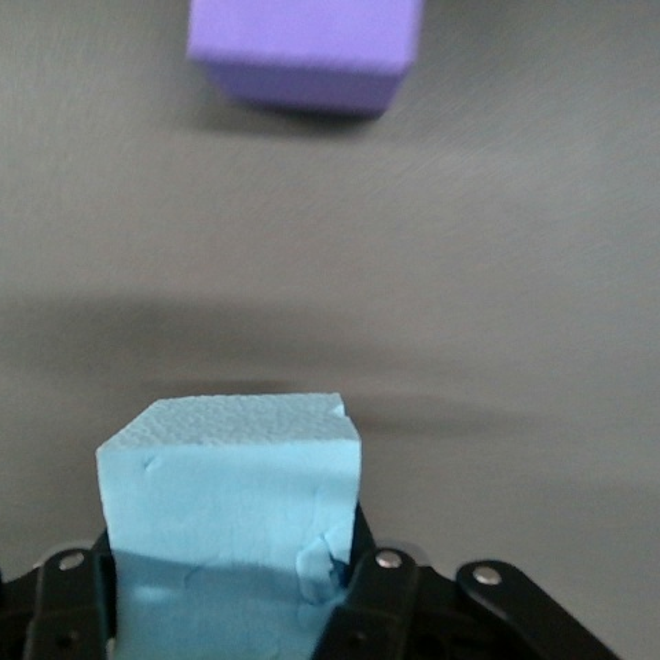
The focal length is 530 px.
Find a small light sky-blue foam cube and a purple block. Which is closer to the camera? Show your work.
Small light sky-blue foam cube: at (231, 491), depth ≈ 11.9 cm
Purple block: at (333, 55), depth ≈ 14.4 cm
Depths: 11.9 < 14.4
Closer to the camera: small light sky-blue foam cube
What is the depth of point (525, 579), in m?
0.104
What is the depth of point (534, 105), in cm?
19.5
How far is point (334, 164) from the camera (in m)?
0.206
